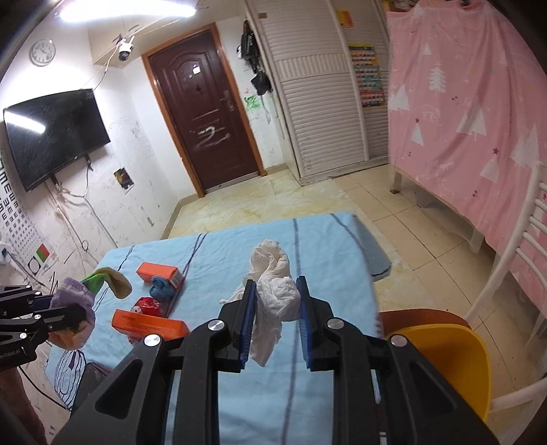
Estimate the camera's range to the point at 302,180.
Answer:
2.02 metres or so.
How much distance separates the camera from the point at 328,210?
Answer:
The depth is 1.63 metres.
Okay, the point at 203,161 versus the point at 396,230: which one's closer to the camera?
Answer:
The point at 396,230 is closer.
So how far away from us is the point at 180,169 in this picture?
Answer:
2.33 metres.
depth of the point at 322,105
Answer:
It's 1.61 metres away.
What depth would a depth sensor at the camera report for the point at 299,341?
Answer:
The point at 299,341 sits about 0.17 metres away.
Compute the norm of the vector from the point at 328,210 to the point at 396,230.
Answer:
Around 0.57 metres, point to point.
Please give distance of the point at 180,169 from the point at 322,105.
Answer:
About 1.79 metres apart.
